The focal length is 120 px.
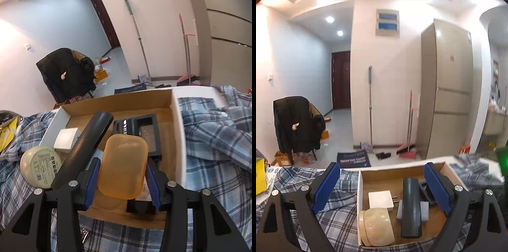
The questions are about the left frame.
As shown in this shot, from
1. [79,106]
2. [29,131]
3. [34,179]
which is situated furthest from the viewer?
[29,131]

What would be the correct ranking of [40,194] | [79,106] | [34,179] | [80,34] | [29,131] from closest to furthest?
[40,194]
[34,179]
[79,106]
[29,131]
[80,34]

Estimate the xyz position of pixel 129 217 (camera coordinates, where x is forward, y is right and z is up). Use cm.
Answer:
(11.8, 0.6, -11.1)

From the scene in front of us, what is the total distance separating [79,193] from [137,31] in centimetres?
150.2

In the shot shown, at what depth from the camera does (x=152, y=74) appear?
59.21 inches

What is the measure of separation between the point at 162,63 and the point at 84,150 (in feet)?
4.97

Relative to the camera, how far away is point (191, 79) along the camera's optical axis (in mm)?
1247

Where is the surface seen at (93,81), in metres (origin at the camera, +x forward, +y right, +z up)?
(1.440, -0.410, 0.564)

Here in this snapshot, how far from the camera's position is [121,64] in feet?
7.66

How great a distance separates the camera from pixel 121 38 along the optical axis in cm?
119.0

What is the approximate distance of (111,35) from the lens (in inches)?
127.31

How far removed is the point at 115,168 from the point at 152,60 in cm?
153.8

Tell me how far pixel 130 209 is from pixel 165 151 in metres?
0.09

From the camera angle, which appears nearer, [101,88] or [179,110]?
[179,110]

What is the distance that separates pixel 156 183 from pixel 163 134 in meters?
0.11

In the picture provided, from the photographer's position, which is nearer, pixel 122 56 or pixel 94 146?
pixel 94 146

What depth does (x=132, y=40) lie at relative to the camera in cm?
118.0

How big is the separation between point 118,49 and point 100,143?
404.3 centimetres

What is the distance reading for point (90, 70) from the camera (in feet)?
4.03

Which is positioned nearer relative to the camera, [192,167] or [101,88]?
[192,167]

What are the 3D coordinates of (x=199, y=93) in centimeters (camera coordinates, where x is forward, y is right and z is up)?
(22.2, 15.9, 7.0)

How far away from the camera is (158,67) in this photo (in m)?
1.39

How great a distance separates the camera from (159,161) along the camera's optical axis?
0.473ft
